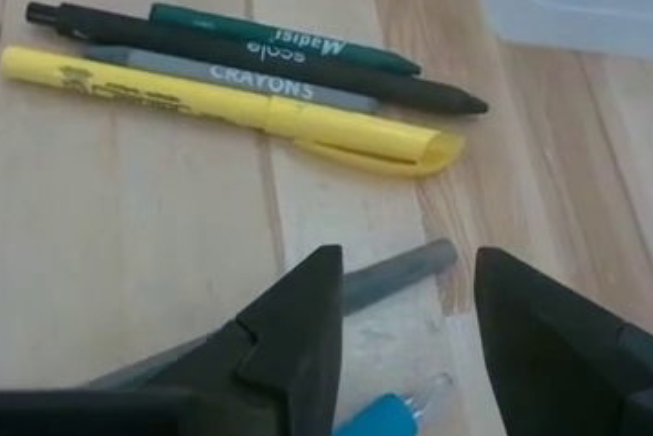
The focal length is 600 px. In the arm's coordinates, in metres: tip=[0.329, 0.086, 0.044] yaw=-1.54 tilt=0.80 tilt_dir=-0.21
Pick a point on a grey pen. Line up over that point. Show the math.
Grey pen: at (399, 270)
Going straight down, the gripper lands at: (341, 322)
Error right in the picture ≈ 0.016 m
Error up in the picture ≈ 0.015 m
Picture right, in the arm's axes = (cos(yaw), sin(yaw)) = (cos(-1.54), sin(-1.54)) = (0.031, -1.000)
Picture up, in the arm's axes = (-sin(yaw), cos(yaw)) = (1.000, 0.031)
Move = error right * picture right + error up * picture up = 0.016 * (0.031, -1.000) + 0.015 * (1.000, 0.031) = (0.015, -0.016) m
Target = tip + move = (0.329, 0.086) + (0.015, -0.016) = (0.344, 0.070) m
Distance to move = sqrt(0.015^2 + (-0.016)^2) = 0.022 m
Lined up before the move (within 0.02 m)? 0.022 >= 0.02, so no
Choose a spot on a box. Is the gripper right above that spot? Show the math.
Box: at (646, 8)
Going straight down, the gripper lands at: (341, 322)
Error right in the picture ≈ 0.090 m
Error up in the picture ≈ 0.095 m
Picture right, in the arm's axes = (cos(yaw), sin(yaw)) = (cos(-1.54), sin(-1.54)) = (0.031, -1.000)
Picture up, in the arm's axes = (-sin(yaw), cos(yaw)) = (1.000, 0.031)
Move = error right * picture right + error up * picture up = 0.090 * (0.031, -1.000) + 0.095 * (1.000, 0.031) = (0.098, -0.087) m
Target = tip + move = (0.329, 0.086) + (0.098, -0.087) = (0.427, -0.001) m
Distance to move = sqrt(0.098^2 + (-0.087)^2) = 0.131 m
Lined up (within 0.02 m)? 0.131 >= 0.02, so no
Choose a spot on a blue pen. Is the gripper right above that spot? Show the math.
Blue pen: at (374, 429)
Going straight down, the gripper lands at: (341, 322)
Error right in the picture ≈ 0.006 m
Error up in the picture ≈ -0.027 m
Picture right, in the arm's axes = (cos(yaw), sin(yaw)) = (cos(-1.54), sin(-1.54)) = (0.031, -1.000)
Picture up, in the arm's axes = (-sin(yaw), cos(yaw)) = (1.000, 0.031)
Move = error right * picture right + error up * picture up = 0.006 * (0.031, -1.000) + (-0.027) * (1.000, 0.031) = (-0.027, -0.007) m
Target = tip + move = (0.329, 0.086) + (-0.027, -0.007) = (0.302, 0.079) m
Distance to move = sqrt((-0.027)^2 + (-0.007)^2) = 0.028 m
Lined up (within 0.02 m)? 0.028 >= 0.02, so no
